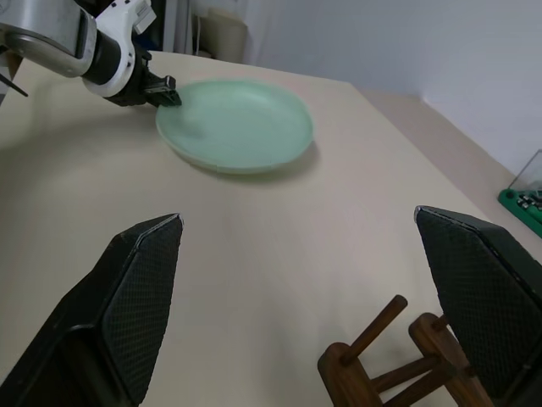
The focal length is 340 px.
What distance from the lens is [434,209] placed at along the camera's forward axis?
0.314ft

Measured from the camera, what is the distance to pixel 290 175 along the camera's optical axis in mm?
415

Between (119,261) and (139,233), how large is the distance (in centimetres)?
1.1

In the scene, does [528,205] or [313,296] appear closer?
[313,296]

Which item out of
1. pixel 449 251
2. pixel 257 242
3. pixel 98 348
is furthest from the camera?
pixel 257 242

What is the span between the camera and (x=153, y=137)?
403mm

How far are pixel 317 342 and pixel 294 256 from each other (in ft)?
0.277

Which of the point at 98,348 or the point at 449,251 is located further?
the point at 449,251

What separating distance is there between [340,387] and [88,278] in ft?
0.695

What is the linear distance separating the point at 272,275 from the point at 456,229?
22.8 centimetres

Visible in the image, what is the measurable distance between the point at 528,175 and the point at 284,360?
556 millimetres

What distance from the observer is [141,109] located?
441mm

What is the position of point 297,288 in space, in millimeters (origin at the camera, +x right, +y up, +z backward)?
(27, -75, -294)

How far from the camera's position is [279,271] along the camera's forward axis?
303 mm

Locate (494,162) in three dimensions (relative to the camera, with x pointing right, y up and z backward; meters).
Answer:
(0.438, 0.079, -0.637)

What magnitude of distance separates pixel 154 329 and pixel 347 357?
189 mm

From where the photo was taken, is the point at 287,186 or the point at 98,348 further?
the point at 287,186

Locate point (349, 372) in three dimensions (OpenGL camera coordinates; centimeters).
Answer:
(5.7, -11.7, -23.0)

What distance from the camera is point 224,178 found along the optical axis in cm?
37.9

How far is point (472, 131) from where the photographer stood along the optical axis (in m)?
0.681

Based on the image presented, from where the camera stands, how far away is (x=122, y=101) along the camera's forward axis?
387mm

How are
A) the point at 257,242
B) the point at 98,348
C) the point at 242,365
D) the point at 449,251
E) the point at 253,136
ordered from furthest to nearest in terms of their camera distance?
1. the point at 253,136
2. the point at 257,242
3. the point at 242,365
4. the point at 449,251
5. the point at 98,348

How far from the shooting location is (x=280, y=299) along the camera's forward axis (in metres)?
0.281
